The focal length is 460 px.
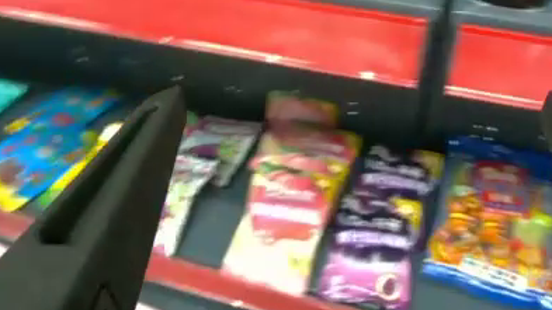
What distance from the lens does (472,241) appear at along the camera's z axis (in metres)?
0.553

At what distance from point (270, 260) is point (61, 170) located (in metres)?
0.360

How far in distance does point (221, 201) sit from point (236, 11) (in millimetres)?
430

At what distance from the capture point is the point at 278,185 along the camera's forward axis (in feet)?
2.080

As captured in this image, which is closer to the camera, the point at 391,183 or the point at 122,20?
the point at 122,20

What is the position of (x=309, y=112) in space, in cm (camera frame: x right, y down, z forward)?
(5.8, -6.7, 73.3)

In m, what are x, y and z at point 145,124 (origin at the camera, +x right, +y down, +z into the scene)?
(-0.030, -0.007, 0.111)

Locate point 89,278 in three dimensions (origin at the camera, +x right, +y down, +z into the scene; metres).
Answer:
(-0.029, 0.020, 0.079)

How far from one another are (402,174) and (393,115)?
0.313 feet

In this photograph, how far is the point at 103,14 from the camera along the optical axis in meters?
0.311

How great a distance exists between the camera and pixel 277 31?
272 millimetres

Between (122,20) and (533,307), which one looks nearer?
(122,20)

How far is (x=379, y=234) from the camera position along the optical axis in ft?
1.951

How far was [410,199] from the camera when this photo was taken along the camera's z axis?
618 mm

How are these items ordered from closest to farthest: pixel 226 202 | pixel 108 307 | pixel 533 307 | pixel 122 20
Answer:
pixel 108 307, pixel 122 20, pixel 533 307, pixel 226 202

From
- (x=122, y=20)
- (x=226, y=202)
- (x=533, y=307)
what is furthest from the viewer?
(x=226, y=202)

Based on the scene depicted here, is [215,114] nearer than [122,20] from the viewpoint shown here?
No

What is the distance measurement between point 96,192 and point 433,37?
0.677 ft

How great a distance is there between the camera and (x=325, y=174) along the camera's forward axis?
0.642m

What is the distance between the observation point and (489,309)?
1.719ft

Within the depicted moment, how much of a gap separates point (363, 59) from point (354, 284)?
371 millimetres

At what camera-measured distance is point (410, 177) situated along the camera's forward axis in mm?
640

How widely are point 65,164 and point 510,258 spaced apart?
647 millimetres
